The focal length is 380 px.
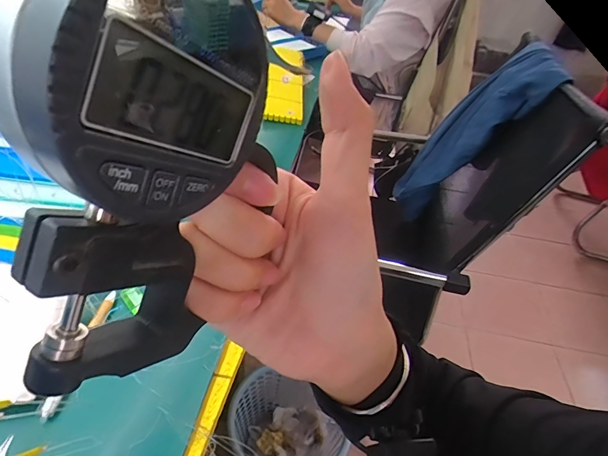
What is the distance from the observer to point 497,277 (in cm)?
161.8

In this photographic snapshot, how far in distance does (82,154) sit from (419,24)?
4.810 ft

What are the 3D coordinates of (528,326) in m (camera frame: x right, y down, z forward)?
(0.849, 0.371, 1.452)

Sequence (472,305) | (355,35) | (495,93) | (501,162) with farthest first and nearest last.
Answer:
(472,305), (355,35), (501,162), (495,93)

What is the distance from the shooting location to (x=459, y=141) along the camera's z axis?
78.4 cm

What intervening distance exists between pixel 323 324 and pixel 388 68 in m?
1.399

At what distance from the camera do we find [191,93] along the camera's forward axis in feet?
0.282

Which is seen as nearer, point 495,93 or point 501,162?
point 495,93

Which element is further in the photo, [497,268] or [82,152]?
[497,268]

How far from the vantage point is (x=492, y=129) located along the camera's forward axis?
2.368ft

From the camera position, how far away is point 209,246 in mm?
138

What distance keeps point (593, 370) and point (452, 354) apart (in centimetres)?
48.2

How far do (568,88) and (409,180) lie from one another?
388 mm

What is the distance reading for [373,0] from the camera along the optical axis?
4.757ft

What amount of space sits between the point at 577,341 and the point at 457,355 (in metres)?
0.425

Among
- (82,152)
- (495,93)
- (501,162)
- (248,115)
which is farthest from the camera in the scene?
(501,162)

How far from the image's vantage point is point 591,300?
1.587 metres

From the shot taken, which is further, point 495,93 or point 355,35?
point 355,35

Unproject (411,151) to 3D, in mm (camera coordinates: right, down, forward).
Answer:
(433, -308, 1546)

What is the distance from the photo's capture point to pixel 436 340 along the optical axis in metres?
1.479

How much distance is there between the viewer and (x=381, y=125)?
1.574 meters

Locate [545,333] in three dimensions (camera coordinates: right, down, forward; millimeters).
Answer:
(903, 393, 1434)

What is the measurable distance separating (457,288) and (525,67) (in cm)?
41.8
